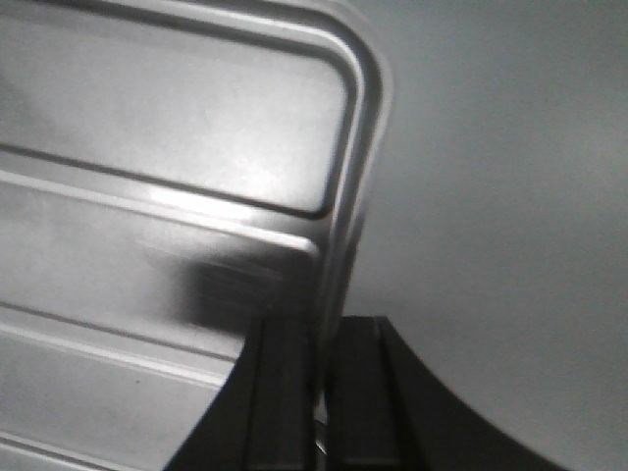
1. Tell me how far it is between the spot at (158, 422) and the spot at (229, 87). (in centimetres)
It comes to 10.6 centimetres.
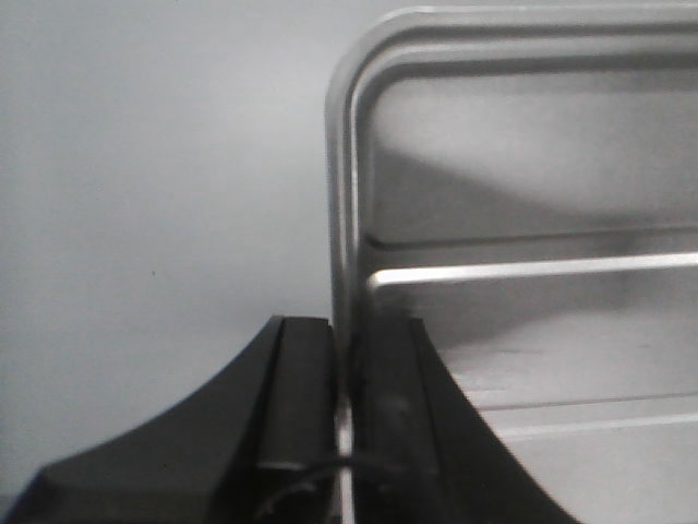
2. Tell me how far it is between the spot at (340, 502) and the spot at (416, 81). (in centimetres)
It comes to 9.8 centimetres.
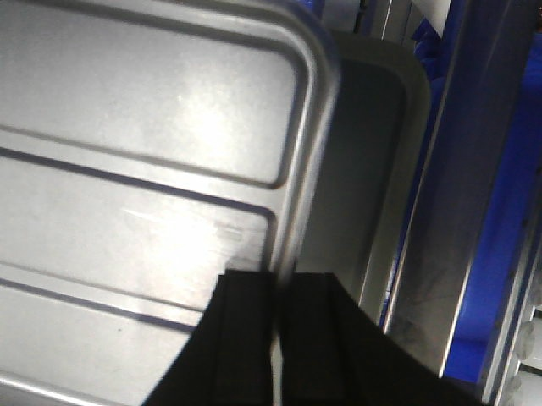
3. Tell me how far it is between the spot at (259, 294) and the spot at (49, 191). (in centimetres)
It comes to 7.1 centimetres.
